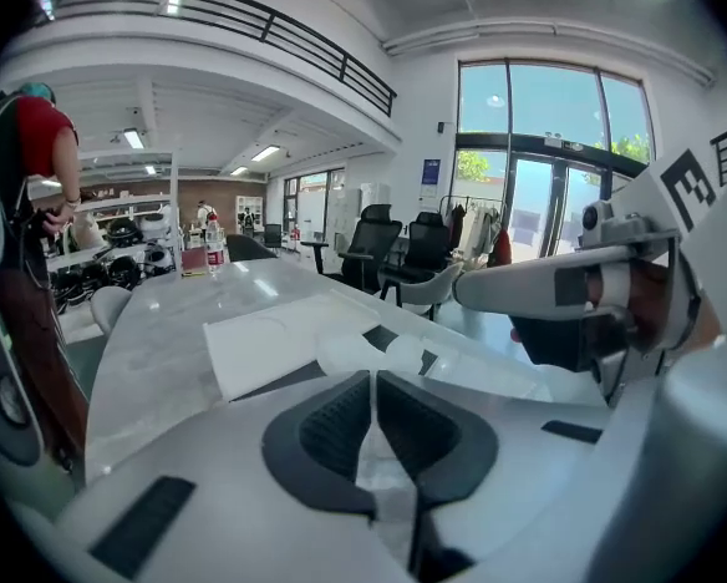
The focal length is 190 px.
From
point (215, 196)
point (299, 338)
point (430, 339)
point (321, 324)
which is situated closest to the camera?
point (299, 338)

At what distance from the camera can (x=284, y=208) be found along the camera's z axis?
16.831 feet

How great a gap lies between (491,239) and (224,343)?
10.135ft

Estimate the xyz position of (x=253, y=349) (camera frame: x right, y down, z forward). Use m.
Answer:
(-0.135, 0.072, 0.210)

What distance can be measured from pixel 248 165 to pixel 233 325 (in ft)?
19.578

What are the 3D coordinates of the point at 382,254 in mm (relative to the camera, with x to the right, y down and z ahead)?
(147, -281, 1409)

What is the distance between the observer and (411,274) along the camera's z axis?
2.115 meters

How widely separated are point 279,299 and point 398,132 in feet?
12.665

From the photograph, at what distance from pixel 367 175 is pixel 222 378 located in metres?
4.242

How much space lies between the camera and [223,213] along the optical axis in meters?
4.665

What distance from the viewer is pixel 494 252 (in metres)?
2.372

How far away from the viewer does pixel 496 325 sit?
2.055 metres

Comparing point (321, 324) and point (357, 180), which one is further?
point (357, 180)

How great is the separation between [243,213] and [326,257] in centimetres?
340.1

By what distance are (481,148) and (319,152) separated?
3562 mm

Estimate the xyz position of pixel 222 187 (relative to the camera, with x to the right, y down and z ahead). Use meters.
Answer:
(-4.183, -2.991, 4.323)

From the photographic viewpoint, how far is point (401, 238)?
342.0 centimetres

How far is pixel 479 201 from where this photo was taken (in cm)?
256.9

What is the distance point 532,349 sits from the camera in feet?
0.353

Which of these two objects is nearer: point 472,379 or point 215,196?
point 472,379

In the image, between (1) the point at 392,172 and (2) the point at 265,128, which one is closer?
(2) the point at 265,128

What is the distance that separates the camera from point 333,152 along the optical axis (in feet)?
12.464

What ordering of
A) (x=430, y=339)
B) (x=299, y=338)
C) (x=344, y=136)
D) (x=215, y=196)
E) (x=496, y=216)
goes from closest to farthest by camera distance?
(x=299, y=338), (x=430, y=339), (x=496, y=216), (x=344, y=136), (x=215, y=196)
